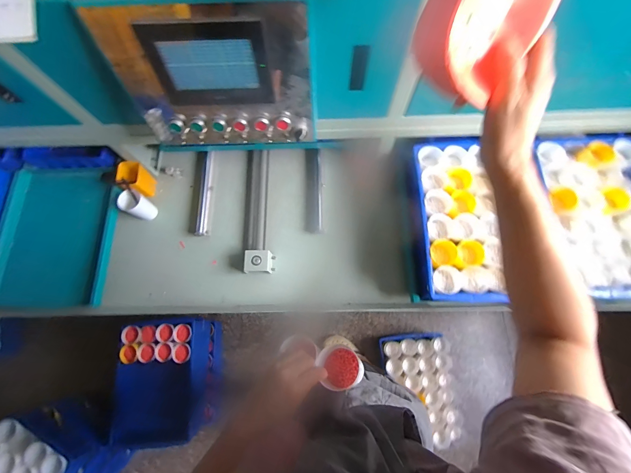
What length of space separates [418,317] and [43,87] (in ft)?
4.750

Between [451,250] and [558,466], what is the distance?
0.569 metres

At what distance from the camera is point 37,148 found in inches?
35.55

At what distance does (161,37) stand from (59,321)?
1581 mm

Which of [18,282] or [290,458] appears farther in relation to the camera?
[18,282]

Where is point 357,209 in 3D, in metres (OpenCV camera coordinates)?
(0.129, -0.083, 0.908)

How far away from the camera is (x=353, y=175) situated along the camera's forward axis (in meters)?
0.915

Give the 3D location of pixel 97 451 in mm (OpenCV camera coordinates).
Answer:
(-793, 785, 1090)

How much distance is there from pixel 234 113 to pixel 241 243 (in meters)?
0.403

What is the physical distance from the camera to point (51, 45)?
0.567 meters

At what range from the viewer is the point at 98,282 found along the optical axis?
2.760 ft

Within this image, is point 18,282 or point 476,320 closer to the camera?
point 18,282

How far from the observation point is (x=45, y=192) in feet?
3.058

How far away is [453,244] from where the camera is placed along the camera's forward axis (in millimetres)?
717

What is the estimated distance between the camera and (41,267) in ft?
3.008

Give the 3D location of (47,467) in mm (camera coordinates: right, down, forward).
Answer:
(-857, 739, 958)

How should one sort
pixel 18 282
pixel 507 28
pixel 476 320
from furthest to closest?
1. pixel 476 320
2. pixel 18 282
3. pixel 507 28

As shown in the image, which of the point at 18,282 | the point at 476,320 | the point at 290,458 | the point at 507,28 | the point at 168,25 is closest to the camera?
the point at 507,28

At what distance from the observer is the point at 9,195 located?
90.4 cm

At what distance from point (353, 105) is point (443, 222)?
36.1 centimetres

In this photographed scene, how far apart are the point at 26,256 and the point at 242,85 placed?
894 mm

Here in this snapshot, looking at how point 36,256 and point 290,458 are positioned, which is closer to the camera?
point 290,458

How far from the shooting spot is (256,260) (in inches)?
33.07
